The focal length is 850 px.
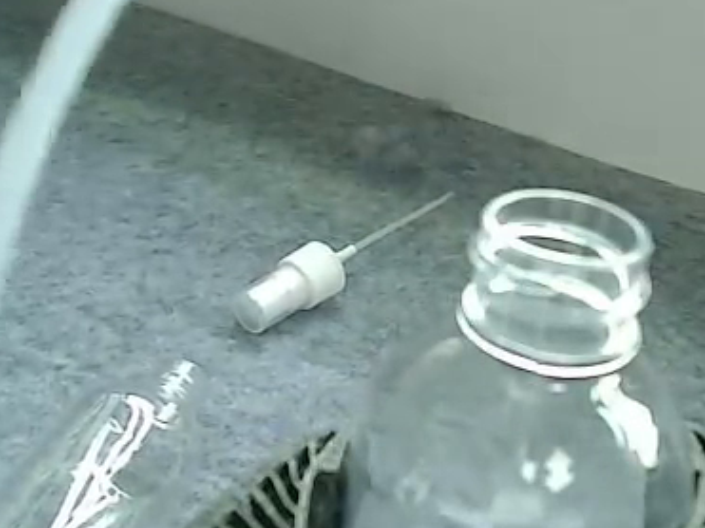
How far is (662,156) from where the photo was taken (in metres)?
0.453

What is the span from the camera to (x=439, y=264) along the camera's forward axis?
1.239 feet

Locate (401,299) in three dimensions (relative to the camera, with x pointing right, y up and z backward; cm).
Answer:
(2.0, -1.5, -35.6)

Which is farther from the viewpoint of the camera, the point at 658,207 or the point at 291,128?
the point at 291,128

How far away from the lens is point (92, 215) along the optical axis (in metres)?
0.392

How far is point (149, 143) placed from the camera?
450mm

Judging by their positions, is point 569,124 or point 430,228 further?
point 569,124

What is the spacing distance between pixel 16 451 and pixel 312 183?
0.647 feet

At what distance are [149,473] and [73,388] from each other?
0.049 m

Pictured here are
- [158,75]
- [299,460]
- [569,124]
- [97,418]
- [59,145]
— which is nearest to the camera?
[299,460]

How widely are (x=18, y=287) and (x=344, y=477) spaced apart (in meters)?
0.271

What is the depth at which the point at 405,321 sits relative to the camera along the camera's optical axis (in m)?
0.343

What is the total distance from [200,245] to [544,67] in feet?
0.719

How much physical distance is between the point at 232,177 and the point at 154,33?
0.189m

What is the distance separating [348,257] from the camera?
0.377 metres

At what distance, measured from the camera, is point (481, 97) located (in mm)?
502

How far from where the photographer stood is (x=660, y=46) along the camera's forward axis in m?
0.428

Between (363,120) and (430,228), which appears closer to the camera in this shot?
(430,228)

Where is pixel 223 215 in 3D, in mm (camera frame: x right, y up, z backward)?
(-58, 22, -399)

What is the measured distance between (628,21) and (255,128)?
20.5 centimetres

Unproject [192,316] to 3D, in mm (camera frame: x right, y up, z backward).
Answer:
(-60, -20, -338)

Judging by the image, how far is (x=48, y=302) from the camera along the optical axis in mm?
340

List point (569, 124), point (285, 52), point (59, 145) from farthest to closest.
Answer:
point (285, 52) → point (569, 124) → point (59, 145)
